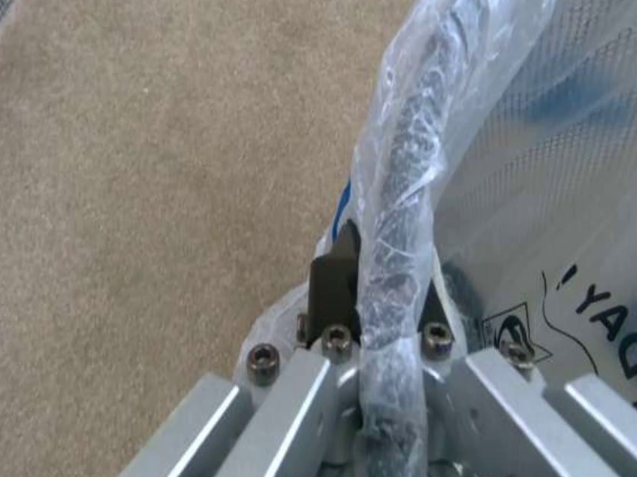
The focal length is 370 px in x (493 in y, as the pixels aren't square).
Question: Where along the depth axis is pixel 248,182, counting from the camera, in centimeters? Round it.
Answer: 38 cm

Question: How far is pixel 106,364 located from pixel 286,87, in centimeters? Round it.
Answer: 28 cm

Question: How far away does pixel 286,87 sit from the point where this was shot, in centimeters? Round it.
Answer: 42 cm

